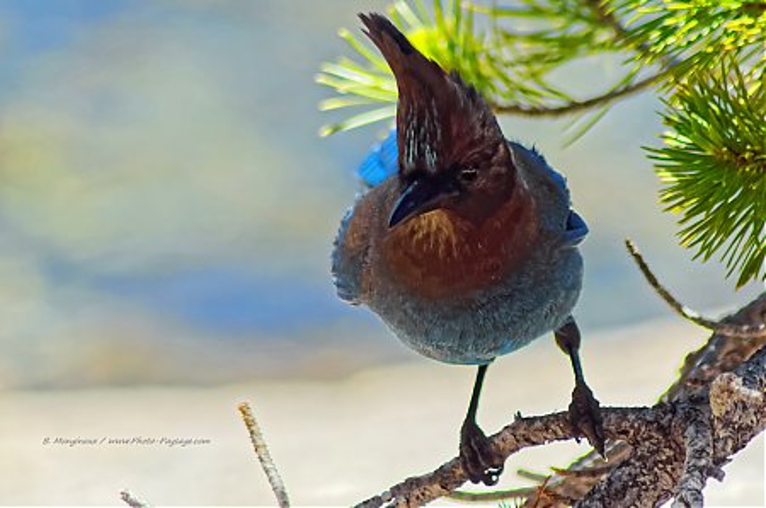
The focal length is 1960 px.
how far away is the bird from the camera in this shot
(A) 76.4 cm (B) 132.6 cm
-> (A)
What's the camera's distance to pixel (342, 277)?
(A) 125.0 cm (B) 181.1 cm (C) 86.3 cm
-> (C)
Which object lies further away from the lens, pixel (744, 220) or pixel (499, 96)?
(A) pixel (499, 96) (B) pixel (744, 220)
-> (A)
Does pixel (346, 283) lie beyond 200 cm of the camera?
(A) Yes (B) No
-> (B)
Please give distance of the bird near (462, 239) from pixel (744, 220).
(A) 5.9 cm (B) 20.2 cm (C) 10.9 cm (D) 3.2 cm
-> (C)
